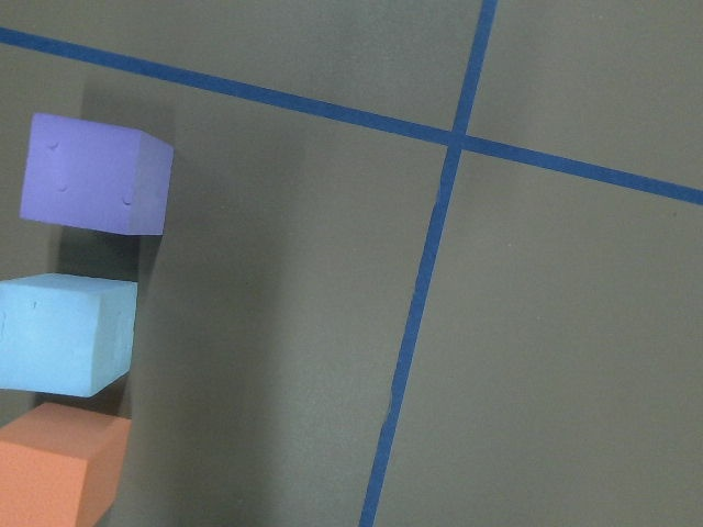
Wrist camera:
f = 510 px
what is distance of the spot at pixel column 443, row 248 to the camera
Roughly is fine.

36 cm.

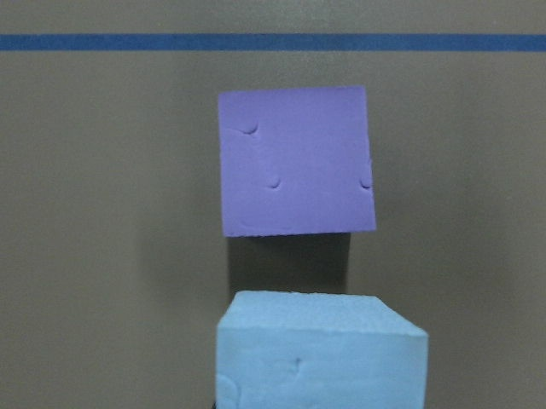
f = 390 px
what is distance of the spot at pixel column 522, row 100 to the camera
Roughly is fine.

22 cm.

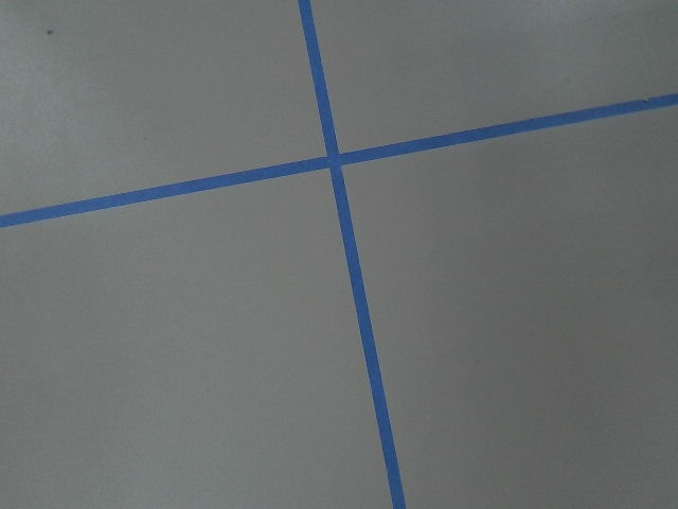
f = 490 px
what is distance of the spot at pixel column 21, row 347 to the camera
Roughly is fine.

40 cm.

